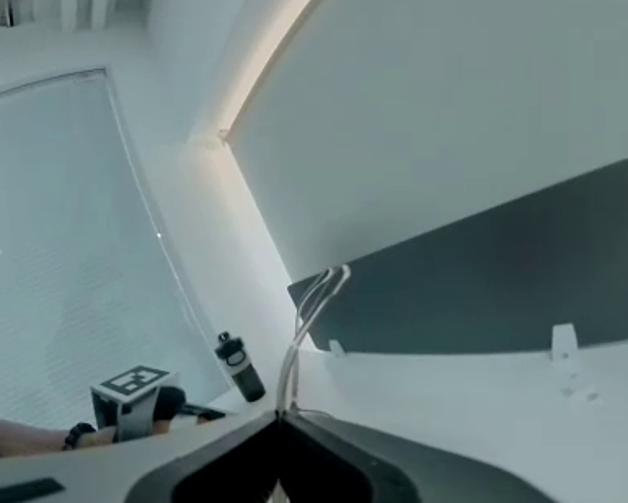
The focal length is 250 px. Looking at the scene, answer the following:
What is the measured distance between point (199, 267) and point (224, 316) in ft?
0.701

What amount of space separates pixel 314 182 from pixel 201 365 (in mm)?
770

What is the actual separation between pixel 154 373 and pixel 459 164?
0.654 m

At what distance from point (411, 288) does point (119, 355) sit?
0.918 m

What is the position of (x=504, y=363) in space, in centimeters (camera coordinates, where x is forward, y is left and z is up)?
(34.8, -33.5, -17.9)

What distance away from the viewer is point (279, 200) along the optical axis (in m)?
0.968

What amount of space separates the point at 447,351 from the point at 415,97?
55.8 cm

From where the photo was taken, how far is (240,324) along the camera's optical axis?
2.938ft

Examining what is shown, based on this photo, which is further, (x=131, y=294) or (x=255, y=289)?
(x=255, y=289)

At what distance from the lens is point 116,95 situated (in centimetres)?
90.0

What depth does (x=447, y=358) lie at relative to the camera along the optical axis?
1.445ft

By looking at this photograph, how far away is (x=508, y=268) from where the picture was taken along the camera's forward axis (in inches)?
13.10

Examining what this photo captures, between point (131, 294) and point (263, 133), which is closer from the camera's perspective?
point (131, 294)

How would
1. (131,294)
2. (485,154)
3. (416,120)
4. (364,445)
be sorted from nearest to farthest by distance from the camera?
(364,445), (485,154), (416,120), (131,294)

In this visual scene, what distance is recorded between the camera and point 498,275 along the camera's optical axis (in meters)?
0.345

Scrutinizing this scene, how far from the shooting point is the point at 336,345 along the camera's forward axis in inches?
26.48

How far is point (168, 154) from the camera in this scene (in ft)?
3.113

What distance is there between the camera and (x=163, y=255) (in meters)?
0.838

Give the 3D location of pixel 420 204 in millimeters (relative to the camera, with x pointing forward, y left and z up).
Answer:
(602, -264, 118)

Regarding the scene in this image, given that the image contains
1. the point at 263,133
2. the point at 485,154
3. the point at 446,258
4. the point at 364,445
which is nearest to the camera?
the point at 364,445

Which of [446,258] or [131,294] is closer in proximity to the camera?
[446,258]

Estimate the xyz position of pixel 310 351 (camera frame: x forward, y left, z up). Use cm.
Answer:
(81.7, 0.6, -35.2)

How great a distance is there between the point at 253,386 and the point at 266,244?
2.018 feet
